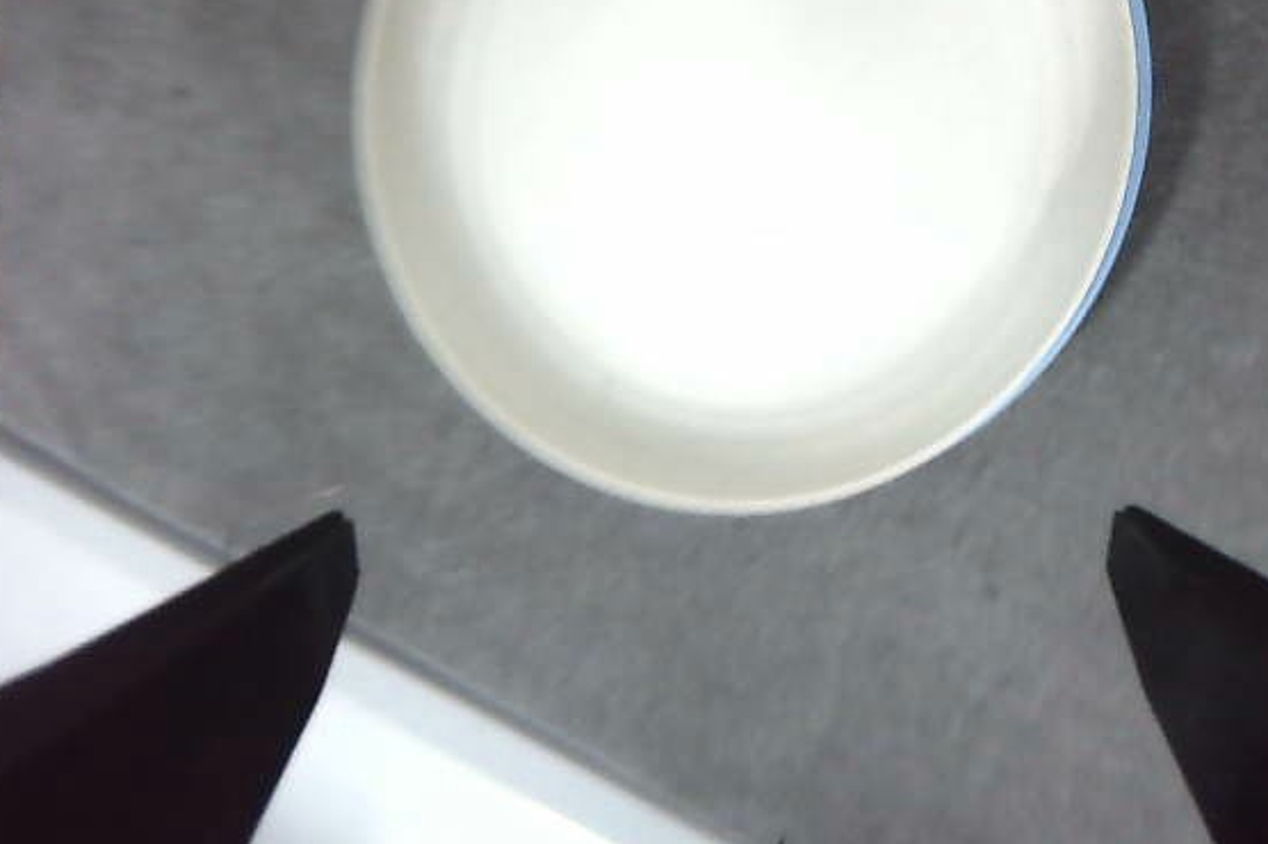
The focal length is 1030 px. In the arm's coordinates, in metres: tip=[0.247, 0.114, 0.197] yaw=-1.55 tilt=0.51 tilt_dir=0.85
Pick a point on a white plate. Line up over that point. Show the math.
White plate: at (749, 119)
Spot straight below the gripper: (960, 395)
Gap right in the image ≈ -0.063 m
Gap up in the image ≈ 0.074 m
Image right, in the arm's axes = (cos(yaw), sin(yaw)) = (cos(-1.55), sin(-1.55)) = (0.021, -1.000)
Image up, in the arm's axes = (-sin(yaw), cos(yaw)) = (1.000, 0.021)
Move = gap right × image right + gap up × image up = -0.063 × (0.021, -1.000) + 0.074 × (1.000, 0.021) = (0.073, 0.065) m
New position = tip + move = (0.247, 0.114) + (0.073, 0.065) = (0.320, 0.179) m
Length of the move = √(0.073² + 0.065²) = 0.098 m
Lined up before moving (within 0.02 m)? 0.098 ≥ 0.02, so no
